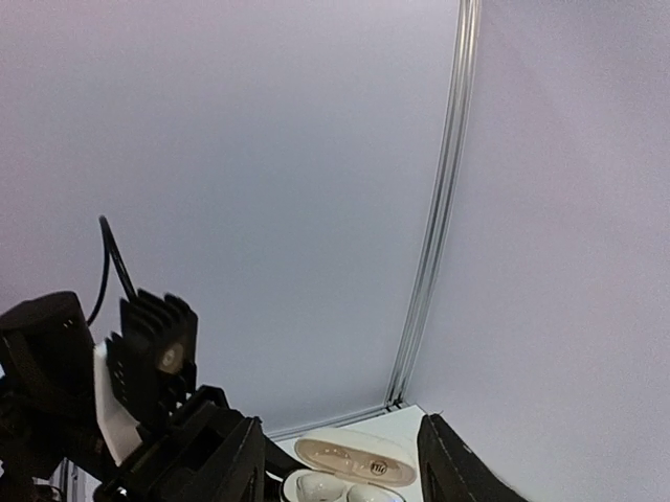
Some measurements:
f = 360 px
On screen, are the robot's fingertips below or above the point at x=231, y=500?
above
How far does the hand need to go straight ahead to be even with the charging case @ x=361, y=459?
15 millimeters
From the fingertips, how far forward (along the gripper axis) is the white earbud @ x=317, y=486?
6 millimeters
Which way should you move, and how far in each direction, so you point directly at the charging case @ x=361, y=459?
right 9 millimeters / down 39 millimeters
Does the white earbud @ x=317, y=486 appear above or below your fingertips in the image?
below
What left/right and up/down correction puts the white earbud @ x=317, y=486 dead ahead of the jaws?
left 8 millimeters / down 46 millimeters
